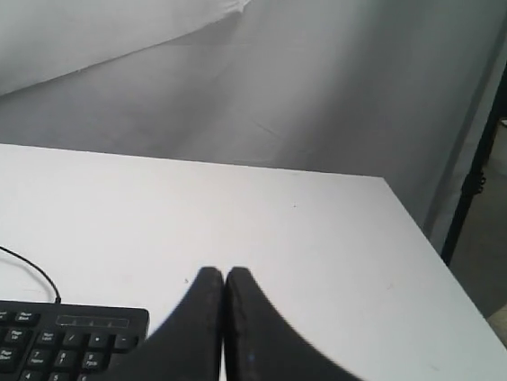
Input: How much do the fingers need to go left or right to get in line with the keyboard near <6, 356> (inches)?
Output: 6.3 inches left
Input: How far forward is the keyboard near <6, 356>, measured from the fingertips along where the gripper points (inches)?
Output: About 7.0 inches
